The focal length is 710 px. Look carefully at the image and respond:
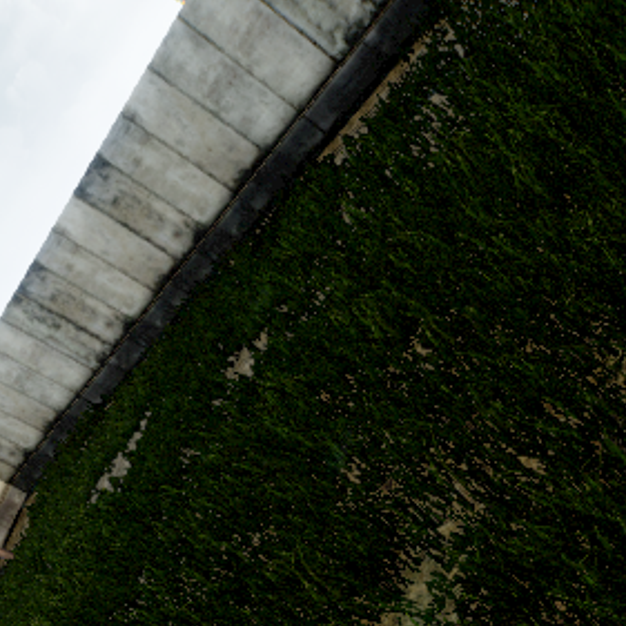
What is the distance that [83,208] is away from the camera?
16733 millimetres

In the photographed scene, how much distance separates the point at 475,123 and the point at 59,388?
632 inches

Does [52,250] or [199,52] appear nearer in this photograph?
[199,52]

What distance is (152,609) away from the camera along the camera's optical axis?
834 cm

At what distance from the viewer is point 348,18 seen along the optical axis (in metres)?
13.7

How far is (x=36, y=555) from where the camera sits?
15957mm

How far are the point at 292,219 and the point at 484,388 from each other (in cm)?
714

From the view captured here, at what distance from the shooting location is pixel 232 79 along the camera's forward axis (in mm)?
14561

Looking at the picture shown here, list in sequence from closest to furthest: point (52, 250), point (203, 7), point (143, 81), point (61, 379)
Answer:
point (203, 7), point (143, 81), point (52, 250), point (61, 379)

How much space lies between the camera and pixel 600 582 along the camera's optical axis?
3.33 meters

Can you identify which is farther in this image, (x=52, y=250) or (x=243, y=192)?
(x=52, y=250)

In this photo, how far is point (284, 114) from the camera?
1492cm

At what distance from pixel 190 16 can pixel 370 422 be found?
402 inches

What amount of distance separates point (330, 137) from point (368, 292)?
25.5 feet

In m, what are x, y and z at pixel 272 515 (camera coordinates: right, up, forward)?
(-0.41, -2.04, 6.96)

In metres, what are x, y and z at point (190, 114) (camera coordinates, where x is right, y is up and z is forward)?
(-2.57, 4.05, 15.09)

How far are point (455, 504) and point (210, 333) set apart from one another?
8629 mm

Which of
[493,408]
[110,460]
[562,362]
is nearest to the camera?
[562,362]

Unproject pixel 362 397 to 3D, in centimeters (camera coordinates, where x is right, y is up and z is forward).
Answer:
(47, -85, 693)

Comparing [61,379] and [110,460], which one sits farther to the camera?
[61,379]

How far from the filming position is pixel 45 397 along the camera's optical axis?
68.7ft

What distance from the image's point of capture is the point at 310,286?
406 inches

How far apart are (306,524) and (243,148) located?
1073 centimetres
